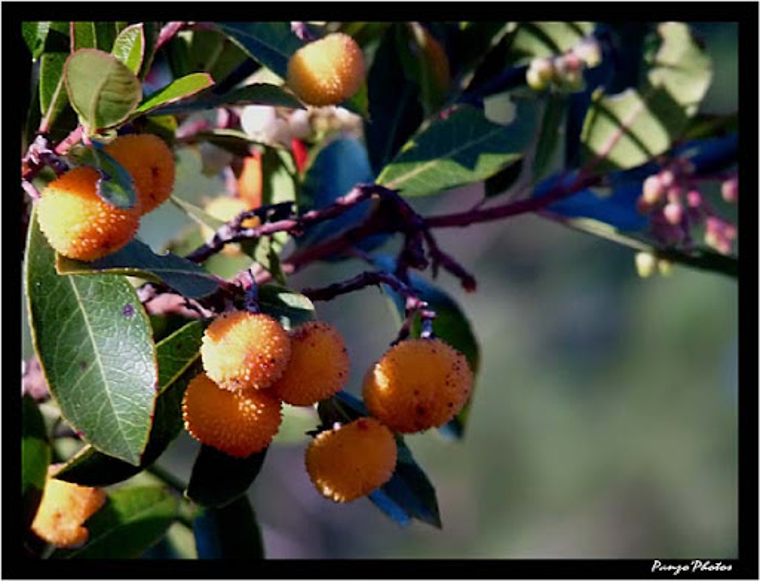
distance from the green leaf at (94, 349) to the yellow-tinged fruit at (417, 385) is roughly 6 centimetres
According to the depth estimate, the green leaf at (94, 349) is 34 centimetres from the camera.
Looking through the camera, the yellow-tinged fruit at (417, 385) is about 34 centimetres away.
